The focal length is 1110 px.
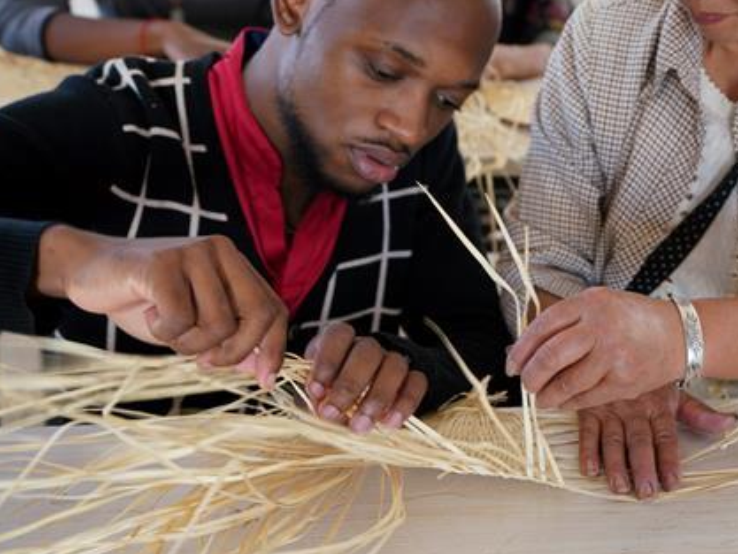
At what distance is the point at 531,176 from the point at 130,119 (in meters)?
0.51

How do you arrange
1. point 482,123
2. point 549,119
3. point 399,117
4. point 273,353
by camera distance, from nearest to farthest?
point 273,353 → point 399,117 → point 549,119 → point 482,123

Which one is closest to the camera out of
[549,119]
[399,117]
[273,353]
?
[273,353]

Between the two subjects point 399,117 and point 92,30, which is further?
point 92,30

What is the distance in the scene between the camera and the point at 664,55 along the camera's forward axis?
53.2 inches

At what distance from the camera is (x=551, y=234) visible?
4.68 feet

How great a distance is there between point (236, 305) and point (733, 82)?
0.73m

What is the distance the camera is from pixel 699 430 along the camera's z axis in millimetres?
1170

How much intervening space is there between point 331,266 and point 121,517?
17.1 inches

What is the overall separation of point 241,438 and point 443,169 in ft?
1.77

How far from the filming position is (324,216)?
1357 mm

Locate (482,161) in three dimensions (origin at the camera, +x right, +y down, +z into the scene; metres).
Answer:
(0.22, -0.22, 2.10)

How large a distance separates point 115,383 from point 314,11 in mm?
484

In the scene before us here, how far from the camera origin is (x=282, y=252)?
4.42ft

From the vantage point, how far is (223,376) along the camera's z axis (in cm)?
107

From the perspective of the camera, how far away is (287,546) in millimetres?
1028

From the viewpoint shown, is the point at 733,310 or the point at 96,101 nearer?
the point at 733,310

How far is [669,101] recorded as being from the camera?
137 centimetres

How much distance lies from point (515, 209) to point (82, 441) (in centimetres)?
64

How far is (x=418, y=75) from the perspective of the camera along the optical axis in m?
1.18

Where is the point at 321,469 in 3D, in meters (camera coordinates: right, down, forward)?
(-0.04, 0.19, 1.10)

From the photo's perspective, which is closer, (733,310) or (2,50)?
(733,310)

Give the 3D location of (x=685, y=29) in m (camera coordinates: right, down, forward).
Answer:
(0.39, -0.31, 1.34)
